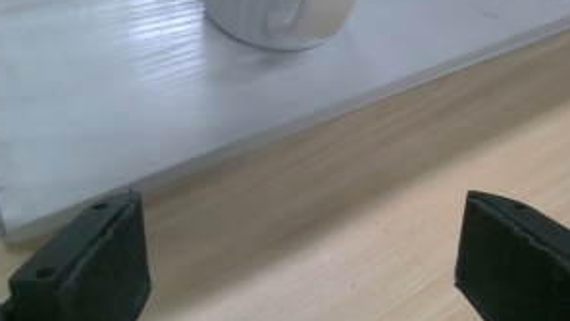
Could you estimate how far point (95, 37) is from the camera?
0.203 meters

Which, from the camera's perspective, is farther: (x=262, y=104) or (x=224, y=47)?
(x=224, y=47)

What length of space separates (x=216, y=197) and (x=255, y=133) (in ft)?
0.107

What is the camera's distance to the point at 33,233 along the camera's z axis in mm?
143

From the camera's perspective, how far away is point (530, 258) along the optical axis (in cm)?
7.6

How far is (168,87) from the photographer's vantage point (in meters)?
0.192

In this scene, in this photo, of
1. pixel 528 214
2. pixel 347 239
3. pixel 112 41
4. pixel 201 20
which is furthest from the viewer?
pixel 201 20

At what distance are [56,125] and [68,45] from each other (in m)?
0.051

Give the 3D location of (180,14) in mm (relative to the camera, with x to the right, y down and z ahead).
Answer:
(-57, -78, 226)

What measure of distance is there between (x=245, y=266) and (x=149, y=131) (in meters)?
0.069

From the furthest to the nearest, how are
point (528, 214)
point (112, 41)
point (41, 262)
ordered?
point (112, 41), point (528, 214), point (41, 262)

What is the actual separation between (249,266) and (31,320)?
0.106 meters

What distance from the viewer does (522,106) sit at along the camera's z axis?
257mm

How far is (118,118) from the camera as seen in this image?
0.175 metres

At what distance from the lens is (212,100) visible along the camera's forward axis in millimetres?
192

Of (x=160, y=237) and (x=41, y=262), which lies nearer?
(x=41, y=262)

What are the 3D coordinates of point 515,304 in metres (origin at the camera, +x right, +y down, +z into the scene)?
(0.043, 0.027, 0.080)

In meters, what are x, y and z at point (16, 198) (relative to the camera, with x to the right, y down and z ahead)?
(-0.097, 0.014, 0.144)

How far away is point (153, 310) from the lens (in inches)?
5.69

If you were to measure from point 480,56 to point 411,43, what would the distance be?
52mm

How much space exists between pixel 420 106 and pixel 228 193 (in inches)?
4.89

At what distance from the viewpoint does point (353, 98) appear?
0.212 meters

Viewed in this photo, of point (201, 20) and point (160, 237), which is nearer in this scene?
point (160, 237)
